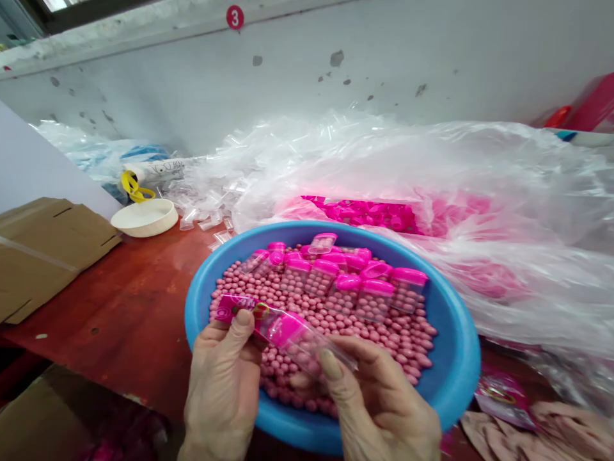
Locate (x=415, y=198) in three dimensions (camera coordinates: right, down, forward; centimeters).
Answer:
(14.8, -6.1, 33.4)

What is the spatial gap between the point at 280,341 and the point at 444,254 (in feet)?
0.895

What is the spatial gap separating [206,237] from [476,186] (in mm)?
535

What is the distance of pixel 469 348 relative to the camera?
0.785 feet

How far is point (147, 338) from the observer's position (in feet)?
0.921

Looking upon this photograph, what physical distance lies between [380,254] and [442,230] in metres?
0.108

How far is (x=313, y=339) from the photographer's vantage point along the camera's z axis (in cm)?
17.9

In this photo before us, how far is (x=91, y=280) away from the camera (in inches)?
13.73

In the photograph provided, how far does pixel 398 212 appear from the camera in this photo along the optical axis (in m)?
0.491

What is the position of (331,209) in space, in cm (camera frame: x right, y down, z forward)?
(4.7, -6.1, 45.6)

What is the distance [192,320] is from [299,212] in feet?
0.957

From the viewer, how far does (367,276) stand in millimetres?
305

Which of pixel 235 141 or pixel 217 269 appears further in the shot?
pixel 235 141

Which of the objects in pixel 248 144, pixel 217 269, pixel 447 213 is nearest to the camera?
pixel 217 269

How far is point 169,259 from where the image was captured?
1.367 ft

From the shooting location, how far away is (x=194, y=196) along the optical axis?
0.557 metres

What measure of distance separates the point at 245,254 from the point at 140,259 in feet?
0.962

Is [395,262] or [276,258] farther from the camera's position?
[395,262]

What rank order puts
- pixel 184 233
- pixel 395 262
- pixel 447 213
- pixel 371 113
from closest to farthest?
pixel 395 262
pixel 447 213
pixel 184 233
pixel 371 113

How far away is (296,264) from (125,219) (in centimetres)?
52.1

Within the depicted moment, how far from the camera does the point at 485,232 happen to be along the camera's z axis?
356 mm

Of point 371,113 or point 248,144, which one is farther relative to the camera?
point 371,113

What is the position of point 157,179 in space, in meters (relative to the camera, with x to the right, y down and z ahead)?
(-0.489, -0.225, 0.565)
